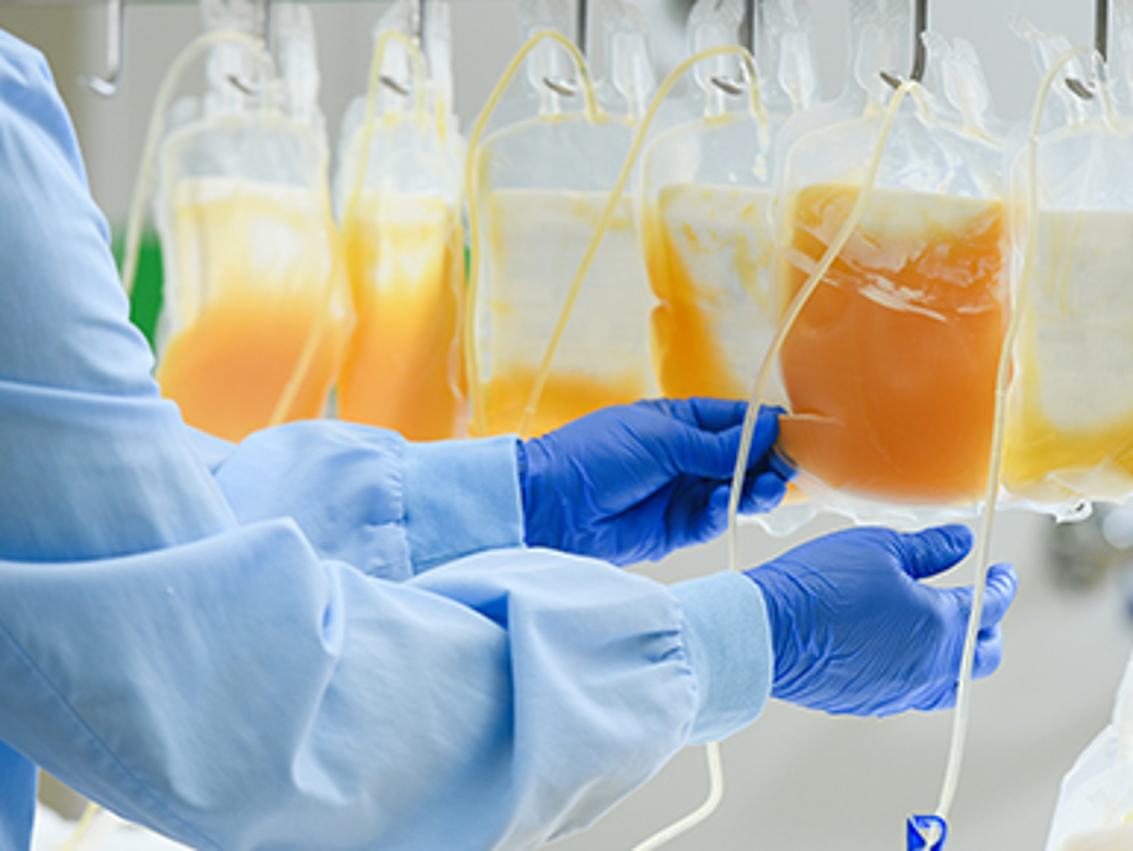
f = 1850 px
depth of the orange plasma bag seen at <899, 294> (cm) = 86.6
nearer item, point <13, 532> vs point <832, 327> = point <13, 532>
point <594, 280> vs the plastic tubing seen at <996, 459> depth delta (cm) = 14.0
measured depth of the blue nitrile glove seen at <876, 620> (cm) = 87.8
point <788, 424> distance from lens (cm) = 91.2
